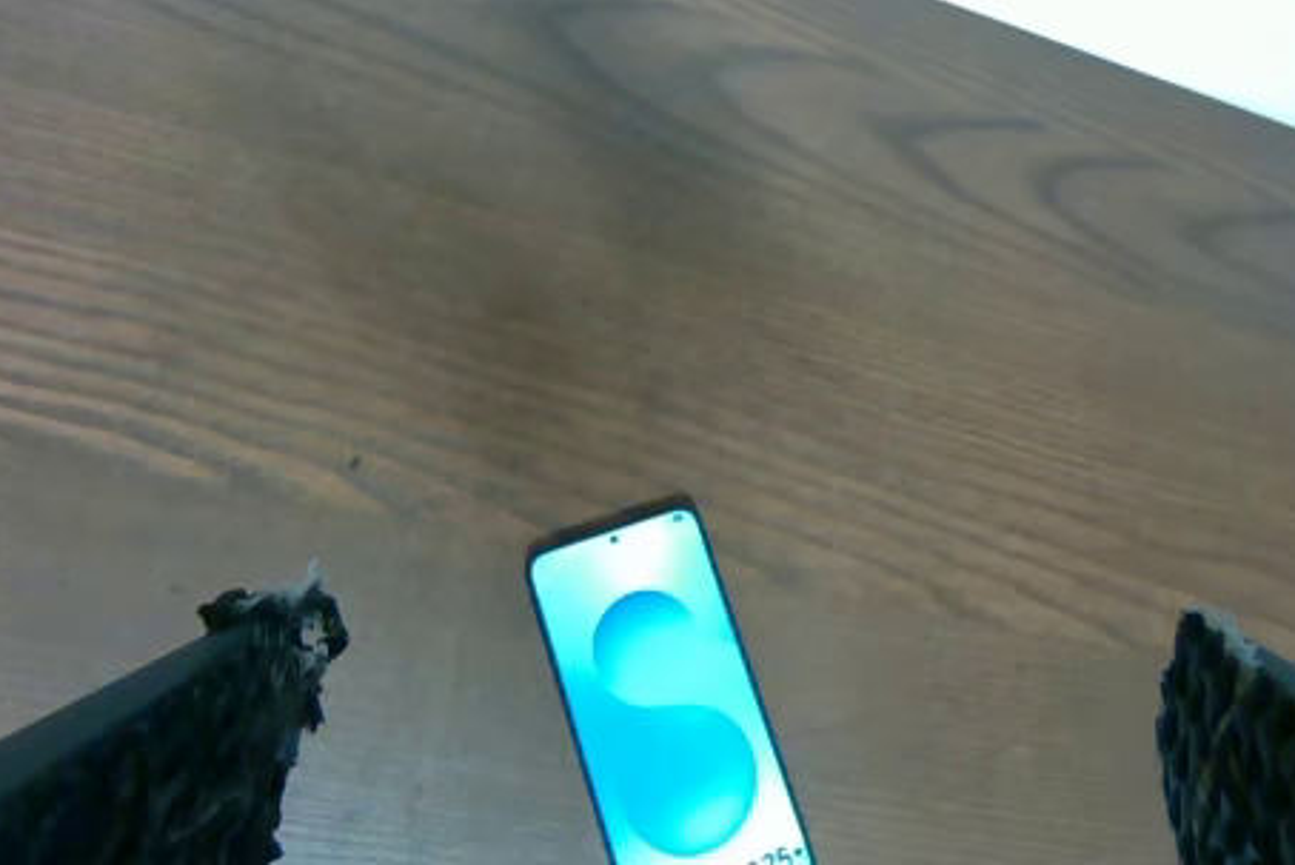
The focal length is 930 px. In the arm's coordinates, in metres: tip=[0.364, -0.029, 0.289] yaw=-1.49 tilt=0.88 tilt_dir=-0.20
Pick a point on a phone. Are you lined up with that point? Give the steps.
Phone: at (688, 780)
Spot straight below the gripper: (504, 705)
Gap right in the picture ≈ 0.072 m
Gap up in the picture ≈ -0.027 m
Picture right, in the arm's axes = (cos(yaw), sin(yaw)) = (cos(-1.49), sin(-1.49)) = (0.081, -0.997)
Picture up, in the arm's axes = (-sin(yaw), cos(yaw)) = (0.997, 0.081)
Move = gap right * picture right + gap up * picture up = 0.072 * (0.081, -0.997) + (-0.027) * (0.997, 0.081) = (-0.021, -0.074) m
Goal = tip + move = (0.364, -0.029) + (-0.021, -0.074) = (0.343, -0.103) m
Distance to move = sqrt((-0.021)^2 + (-0.074)^2) = 0.077 m
Lined up (within 0.02 m)? 0.077 >= 0.02, so no
